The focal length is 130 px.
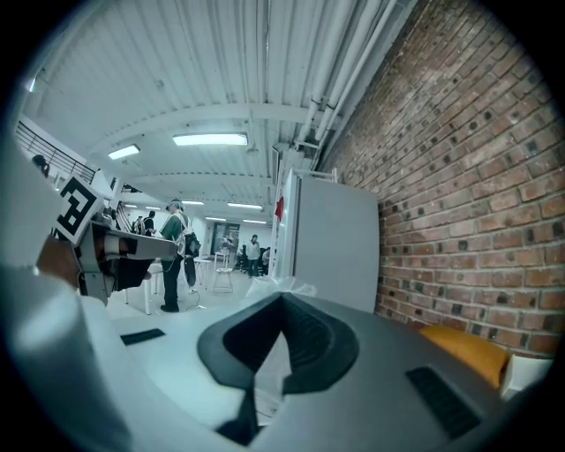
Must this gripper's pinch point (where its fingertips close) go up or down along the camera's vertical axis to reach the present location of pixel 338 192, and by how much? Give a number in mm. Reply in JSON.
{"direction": "up", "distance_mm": 243}

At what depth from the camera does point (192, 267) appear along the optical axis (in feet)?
5.301

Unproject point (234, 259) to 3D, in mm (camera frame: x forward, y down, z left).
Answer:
(3751, 946, 1513)

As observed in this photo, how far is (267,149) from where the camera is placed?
231.6 cm

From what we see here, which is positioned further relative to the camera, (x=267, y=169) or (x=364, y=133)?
(x=267, y=169)

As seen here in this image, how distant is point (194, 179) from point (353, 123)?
378.7 cm

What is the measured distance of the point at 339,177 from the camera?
4.673 feet

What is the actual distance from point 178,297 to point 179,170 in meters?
3.134

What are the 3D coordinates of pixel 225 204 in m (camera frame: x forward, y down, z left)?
(3.839, -0.693, 1.828)

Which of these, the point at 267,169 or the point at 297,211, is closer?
the point at 297,211

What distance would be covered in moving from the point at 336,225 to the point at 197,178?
3867mm

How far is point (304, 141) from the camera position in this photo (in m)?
1.665

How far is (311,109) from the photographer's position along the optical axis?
110.9 centimetres

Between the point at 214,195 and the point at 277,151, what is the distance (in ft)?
9.298

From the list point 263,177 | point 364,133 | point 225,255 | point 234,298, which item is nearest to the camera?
point 364,133

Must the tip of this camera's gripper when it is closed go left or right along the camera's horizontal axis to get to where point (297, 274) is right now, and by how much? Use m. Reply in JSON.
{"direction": "right", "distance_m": 0.058}

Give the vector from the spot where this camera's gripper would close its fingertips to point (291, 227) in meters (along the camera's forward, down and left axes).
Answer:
(0.500, -0.052, -0.035)

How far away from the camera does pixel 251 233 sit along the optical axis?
387.1 cm

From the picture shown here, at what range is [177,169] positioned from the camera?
2.863m

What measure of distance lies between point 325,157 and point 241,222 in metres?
2.944

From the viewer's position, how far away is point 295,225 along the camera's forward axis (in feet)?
2.014

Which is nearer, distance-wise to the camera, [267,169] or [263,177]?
[267,169]

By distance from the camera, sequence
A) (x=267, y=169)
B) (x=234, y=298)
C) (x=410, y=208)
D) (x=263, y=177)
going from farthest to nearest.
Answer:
(x=263, y=177) → (x=267, y=169) → (x=234, y=298) → (x=410, y=208)

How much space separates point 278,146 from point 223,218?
2.788 meters

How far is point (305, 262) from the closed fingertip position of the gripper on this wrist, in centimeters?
50.8

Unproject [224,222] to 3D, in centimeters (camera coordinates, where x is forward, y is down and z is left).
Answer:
(380.6, -12.6, 182.9)

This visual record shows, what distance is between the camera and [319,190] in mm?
665
